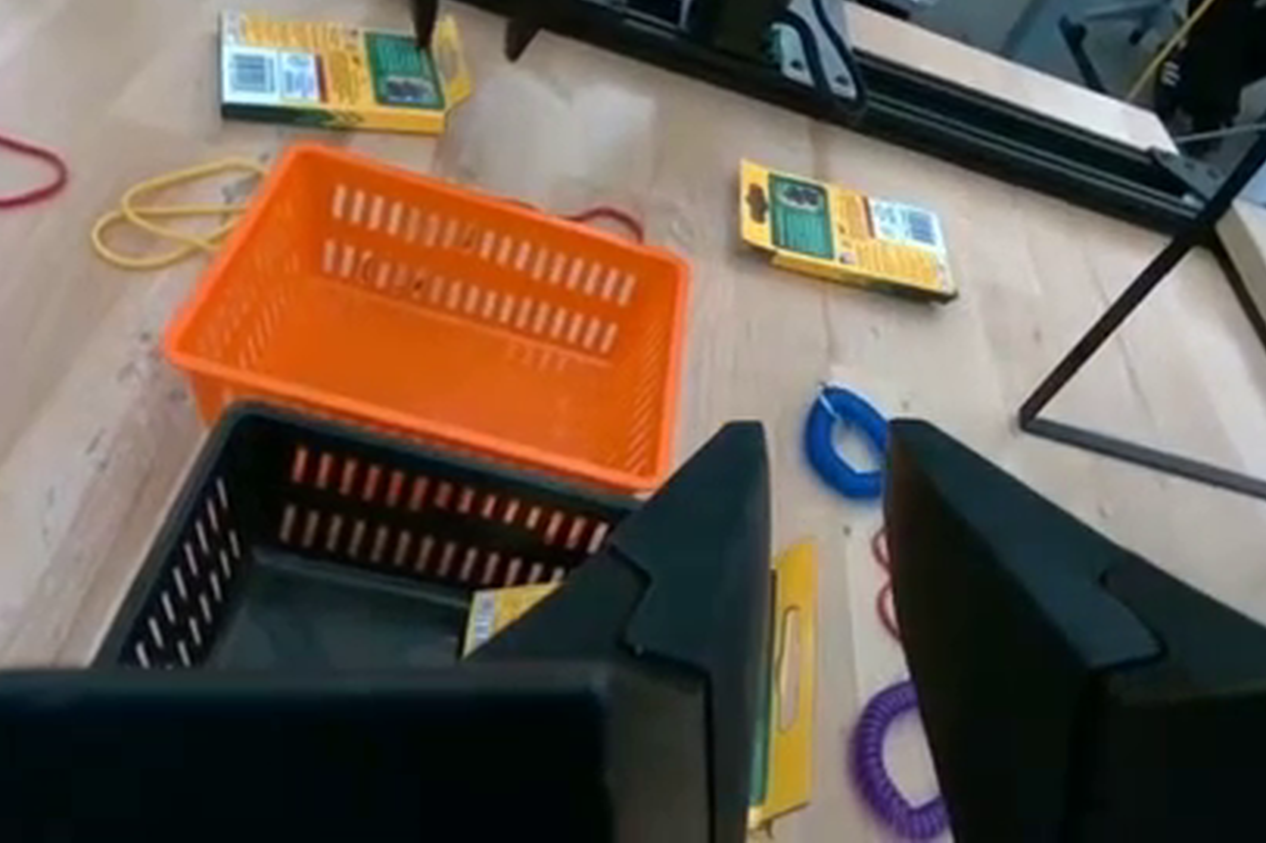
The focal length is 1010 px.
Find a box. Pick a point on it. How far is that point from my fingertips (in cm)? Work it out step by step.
Where the fingertips would meet: at (820, 457), depth ≈ 10.9 cm
Box: at (847, 237), depth ≈ 52.8 cm
Forward = object depth − fingertip depth = 52.8 − 10.9 = 41.9 cm
Right of the fingertips ≈ 5.5 cm
Down from the fingertips ≈ -4.4 cm
Straight-line distance = √(forward² + right² + down²) = √(41.9² + 5.5² + (-4.4)²) = 42.5 cm
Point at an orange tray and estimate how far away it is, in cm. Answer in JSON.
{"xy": [412, 309], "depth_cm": 39.9}
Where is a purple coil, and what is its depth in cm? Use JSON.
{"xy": [881, 791], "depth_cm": 32.2}
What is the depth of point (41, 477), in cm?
30.3
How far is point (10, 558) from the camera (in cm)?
28.4
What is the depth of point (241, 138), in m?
0.438
